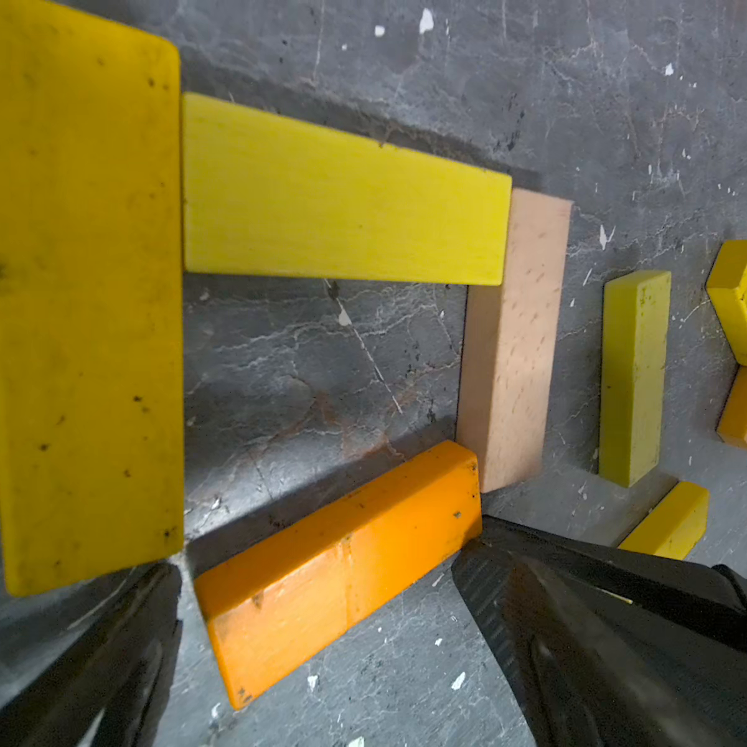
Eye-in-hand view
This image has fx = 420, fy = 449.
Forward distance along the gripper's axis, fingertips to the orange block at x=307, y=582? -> 0.2 inches along the approach axis.
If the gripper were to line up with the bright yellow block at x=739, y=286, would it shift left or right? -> From what I can see, right.
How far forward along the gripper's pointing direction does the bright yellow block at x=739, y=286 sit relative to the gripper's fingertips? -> Around 5.9 inches to go.
